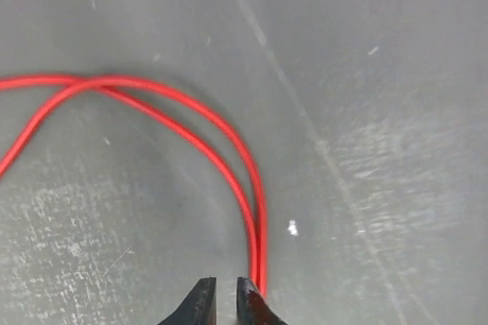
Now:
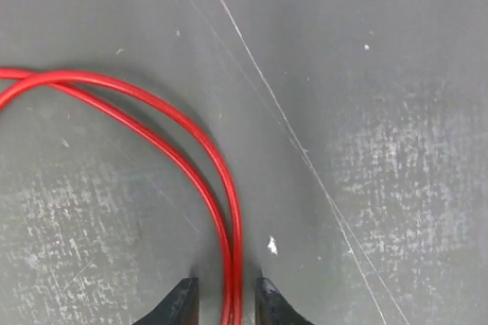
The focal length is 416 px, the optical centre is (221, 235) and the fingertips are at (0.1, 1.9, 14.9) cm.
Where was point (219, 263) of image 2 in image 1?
[245, 246]
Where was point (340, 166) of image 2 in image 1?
[351, 155]
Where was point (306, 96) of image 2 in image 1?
[321, 94]
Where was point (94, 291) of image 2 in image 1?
[132, 275]
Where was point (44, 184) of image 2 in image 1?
[86, 178]
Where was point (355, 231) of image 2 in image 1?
[366, 212]
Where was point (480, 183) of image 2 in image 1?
[474, 167]
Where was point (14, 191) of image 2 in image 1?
[59, 186]
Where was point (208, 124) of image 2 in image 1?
[237, 121]
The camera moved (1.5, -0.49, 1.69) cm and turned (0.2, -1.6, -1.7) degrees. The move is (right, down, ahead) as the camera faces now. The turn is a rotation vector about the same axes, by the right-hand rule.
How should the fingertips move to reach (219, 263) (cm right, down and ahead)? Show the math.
In image 1: (245, 246)
Lens distortion: small
With the camera's turn undone = (245, 246) rotated by (-0.2, 1.6, 1.7) degrees = (256, 248)
Parallax in x = 256 − 219 = 37 px
Pixels from centre = 256 − 221 = 35 px
Depth = (focal length × move right − pixels from centre × move ahead) / parallax = (416 × 1.5 − 35 × 1.69) / 37 = (624 − 59.15) / 37 = 564.85 / 37 = 15.3 cm
Right of the camera = (x − centre x) × depth / focal length = (219 − 221) × 15.3 / 416 = -0.1 cm
Down from the camera = (y − centre y) × depth / focal length = (263 − 235) × 15.3 / 416 = 1.0 cm
From the fingertips = (right, down, depth) − fingertips = (-0.1, 1.0, 15.3) − (0.1, 1.9, 14.9) = (-0.2, -0.9, 0.4) cm
If I closed now, would that point be between the fingertips? maybe
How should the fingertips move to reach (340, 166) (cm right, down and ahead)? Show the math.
In image 1: (351, 155)
Lens distortion: small
With the camera's turn undone = (351, 155) rotated by (-0.2, 1.6, 1.7) degrees = (366, 160)
Parallax in x = 366 − 340 = 26 px
Pixels from centre = 366 − 221 = 145 px
Depth = (focal length × move right − pixels from centre × move ahead) / parallax = (416 × 1.5 − 145 × 1.69) / 26 = (624 − 245.05) / 26 = 378.95 / 26 = 14.6 cm
Right of the camera = (x − centre x) × depth / focal length = (340 − 221) × 14.6 / 416 = 4.2 cm
Down from the camera = (y − centre y) × depth / focal length = (166 − 235) × 14.6 / 416 = -2.4 cm
From the fingertips = (right, down, depth) − fingertips = (4.2, -2.4, 14.6) − (0.1, 1.9, 14.9) = (4.1, -4.3, -0.3) cm
If I closed now, would that point be between the fingertips? no
